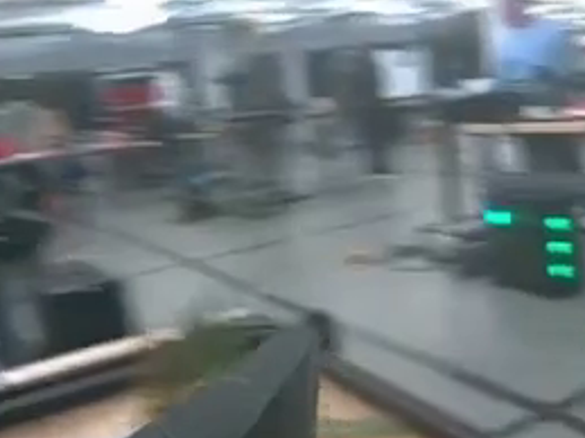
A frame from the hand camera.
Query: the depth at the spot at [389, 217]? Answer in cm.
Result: 343.1 centimeters
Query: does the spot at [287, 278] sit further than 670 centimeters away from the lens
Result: no
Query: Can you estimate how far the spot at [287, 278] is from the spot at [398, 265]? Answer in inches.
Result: 20.1 inches
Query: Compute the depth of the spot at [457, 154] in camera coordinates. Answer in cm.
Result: 328.8 centimeters
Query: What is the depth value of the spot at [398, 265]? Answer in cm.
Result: 329.3 centimeters
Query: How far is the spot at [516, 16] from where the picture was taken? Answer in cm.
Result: 311.6 centimeters
